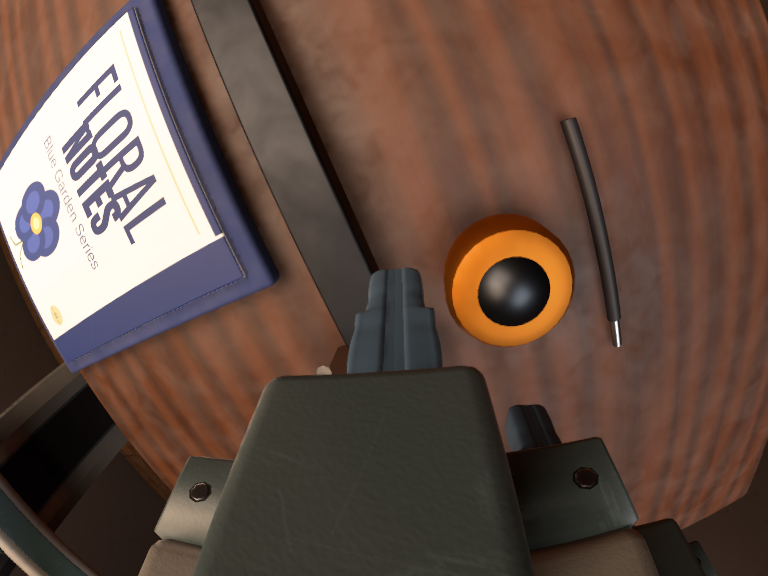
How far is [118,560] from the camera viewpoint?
132.6 cm

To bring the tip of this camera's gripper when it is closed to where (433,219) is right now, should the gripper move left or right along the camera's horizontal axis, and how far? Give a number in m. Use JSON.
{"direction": "right", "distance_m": 0.034}

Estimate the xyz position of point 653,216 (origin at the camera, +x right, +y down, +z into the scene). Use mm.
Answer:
(237, -63, 267)

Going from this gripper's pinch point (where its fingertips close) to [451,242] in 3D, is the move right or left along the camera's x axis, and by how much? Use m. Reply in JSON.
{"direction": "right", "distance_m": 0.049}

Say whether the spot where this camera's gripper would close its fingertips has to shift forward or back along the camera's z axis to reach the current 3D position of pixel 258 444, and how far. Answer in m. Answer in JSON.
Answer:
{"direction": "back", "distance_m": 0.129}

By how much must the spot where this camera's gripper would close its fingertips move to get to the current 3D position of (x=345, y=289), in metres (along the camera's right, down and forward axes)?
(-0.036, 0.002, 0.126)

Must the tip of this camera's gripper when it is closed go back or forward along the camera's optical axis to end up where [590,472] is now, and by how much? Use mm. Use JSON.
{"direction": "back", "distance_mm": 118}

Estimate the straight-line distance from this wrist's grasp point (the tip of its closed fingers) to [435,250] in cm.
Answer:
14.3

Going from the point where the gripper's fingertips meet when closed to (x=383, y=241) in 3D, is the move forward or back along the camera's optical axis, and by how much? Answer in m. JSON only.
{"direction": "forward", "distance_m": 0.137}

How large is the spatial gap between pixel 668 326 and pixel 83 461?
3.575 ft

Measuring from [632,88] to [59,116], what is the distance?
549mm

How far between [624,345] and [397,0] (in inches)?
14.54

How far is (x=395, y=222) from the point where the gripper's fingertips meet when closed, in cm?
14.0

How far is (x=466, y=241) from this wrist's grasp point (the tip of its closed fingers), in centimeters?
10.4

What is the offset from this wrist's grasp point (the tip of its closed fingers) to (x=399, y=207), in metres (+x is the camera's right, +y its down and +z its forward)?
(0.007, -0.063, 0.125)

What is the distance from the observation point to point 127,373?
1.339 ft

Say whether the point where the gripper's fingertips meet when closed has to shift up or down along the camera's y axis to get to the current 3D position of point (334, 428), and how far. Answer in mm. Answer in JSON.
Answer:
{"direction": "down", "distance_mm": 17}

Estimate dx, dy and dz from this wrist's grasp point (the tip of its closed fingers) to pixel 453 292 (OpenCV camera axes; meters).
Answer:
(0.043, 0.004, 0.093)

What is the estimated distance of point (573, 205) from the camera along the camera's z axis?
275 mm

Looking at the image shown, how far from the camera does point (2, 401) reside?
110.1 cm
